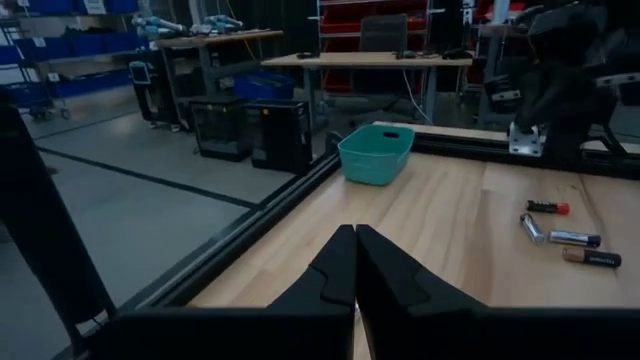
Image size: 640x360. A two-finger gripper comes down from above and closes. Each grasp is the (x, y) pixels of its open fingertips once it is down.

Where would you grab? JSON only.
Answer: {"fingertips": [[555, 255], [629, 267]]}

